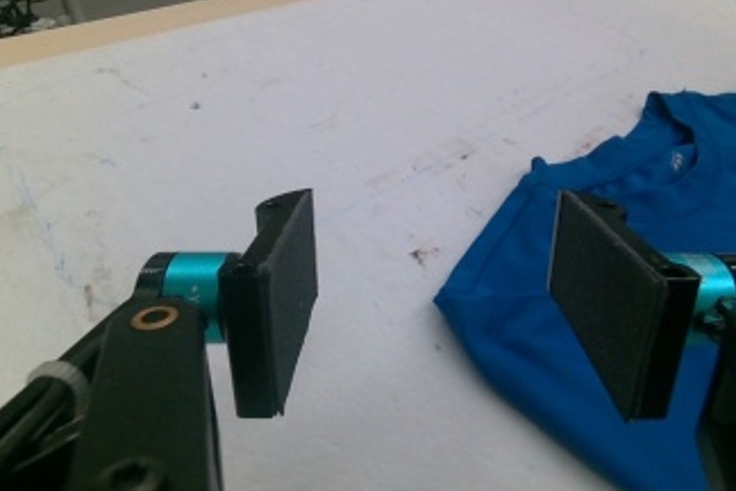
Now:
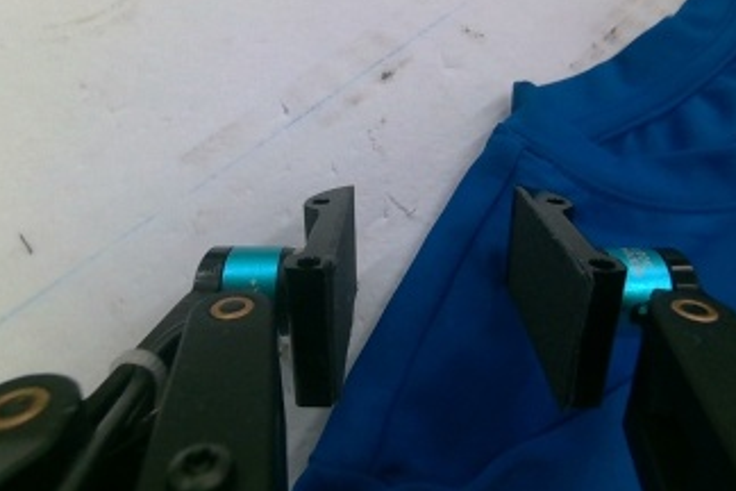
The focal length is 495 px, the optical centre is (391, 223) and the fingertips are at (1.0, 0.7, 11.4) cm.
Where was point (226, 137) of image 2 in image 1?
[386, 177]
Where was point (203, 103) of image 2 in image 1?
[373, 162]
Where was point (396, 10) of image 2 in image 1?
[468, 129]
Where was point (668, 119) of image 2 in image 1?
[618, 182]
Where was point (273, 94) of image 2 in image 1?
[408, 160]
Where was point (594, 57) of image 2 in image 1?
[576, 154]
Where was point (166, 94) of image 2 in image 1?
[355, 157]
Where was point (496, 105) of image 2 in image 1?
[521, 172]
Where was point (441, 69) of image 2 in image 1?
[492, 156]
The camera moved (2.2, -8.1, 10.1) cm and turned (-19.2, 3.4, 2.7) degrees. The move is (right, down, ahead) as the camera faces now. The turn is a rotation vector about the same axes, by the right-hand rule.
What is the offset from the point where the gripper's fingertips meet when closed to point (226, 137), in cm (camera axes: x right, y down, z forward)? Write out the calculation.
Same point in image 1: (386, 177)
Lens distortion: small
Without the rotation = (386, 177) rotated by (19.2, -3.4, -2.7) degrees = (348, -2)
Shift in y = -2 - 137 = -139 px
Pixels from centre = -2 - 223 = -225 px
Depth = (focal length * move down - pixels from centre * move ahead) / shift = (495 * (-8.1) - (-225) * 10.1) / (-139) = (-4009.5 - (-2272.5)) / (-139) = -1737 / (-139) = 12.5 cm
Right of the camera = (x - centre x) * depth / focal length = (226 - 391) * 12.5 / 495 = -4.2 cm
Down from the camera = (y - centre y) * depth / focal length = (137 - 223) * 12.5 / 495 = -2.2 cm
From the fingertips = (right, down, depth) - fingertips = (-4.2, -2.2, 12.5) - (1.0, 0.7, 11.4) = (-5.2, -2.9, 1.1) cm
Would closing now pinch that exact spot? no
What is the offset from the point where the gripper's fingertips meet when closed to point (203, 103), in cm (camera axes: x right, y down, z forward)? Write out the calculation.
Same point in image 1: (373, 162)
Lens distortion: small
Without the rotation = (373, 162) rotated by (19.2, -3.4, -2.7) degrees = (332, -20)
Shift in x = 332 - 203 = 129 px
Pixels from centre = 332 - 391 = -59 px
Depth = (focal length * move right - pixels from centre * move ahead) / shift = (495 * 2.2 - (-59) * 10.1) / 129 = (1089 - (-595.9)) / 129 = 1684.9 / 129 = 13.1 cm
Right of the camera = (x - centre x) * depth / focal length = (203 - 391) * 13.1 / 495 = -5.0 cm
Down from the camera = (y - centre y) * depth / focal length = (103 - 223) * 13.1 / 495 = -3.2 cm
From the fingertips = (right, down, depth) - fingertips = (-5.0, -3.2, 13.1) - (1.0, 0.7, 11.4) = (-6.0, -3.9, 1.7) cm
Would closing now pinch that exact spot? no
